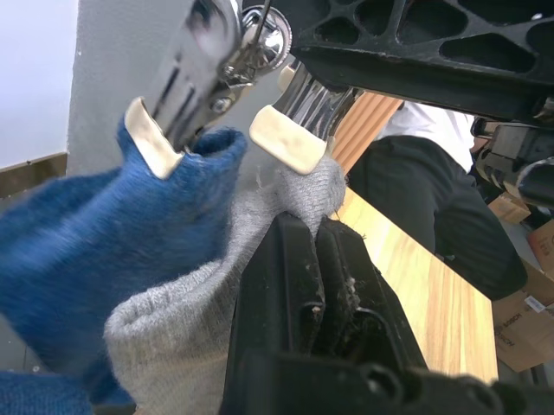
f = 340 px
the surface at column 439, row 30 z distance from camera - 2.6 inches
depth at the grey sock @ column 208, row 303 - 3.3 inches
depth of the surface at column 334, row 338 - 2.5 inches
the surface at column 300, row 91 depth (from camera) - 3.1 inches
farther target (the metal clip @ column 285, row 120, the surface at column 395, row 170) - The surface at column 395, row 170
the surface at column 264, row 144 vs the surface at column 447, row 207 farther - The surface at column 447, row 207
